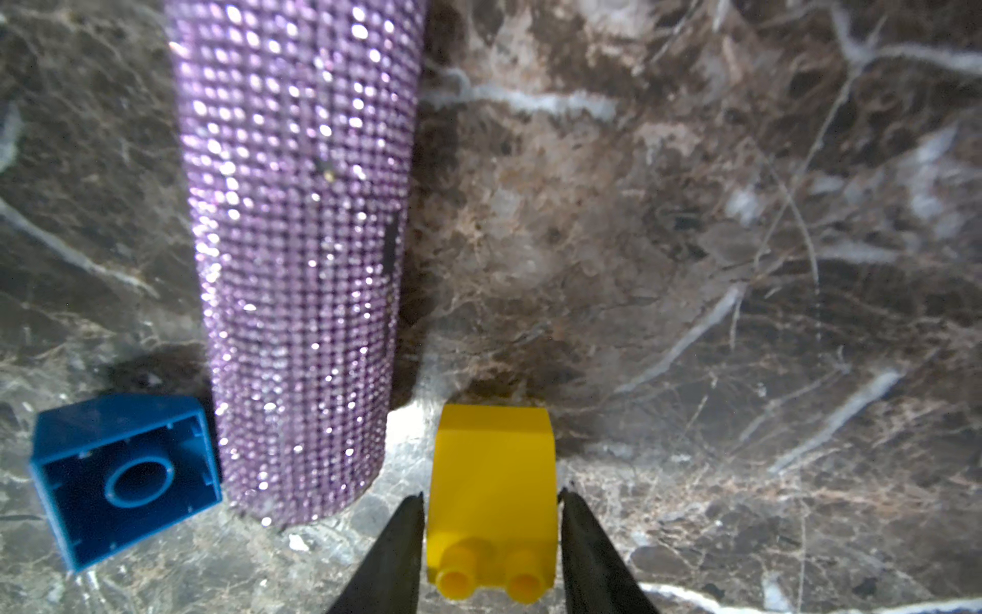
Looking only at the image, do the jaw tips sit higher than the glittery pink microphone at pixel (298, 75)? No
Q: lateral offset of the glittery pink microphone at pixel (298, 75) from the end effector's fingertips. Left: 2.7 cm
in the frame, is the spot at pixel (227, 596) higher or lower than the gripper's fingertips Lower
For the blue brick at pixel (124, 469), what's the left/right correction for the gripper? Left: 9.9 cm
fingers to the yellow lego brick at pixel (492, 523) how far About 1.3 cm
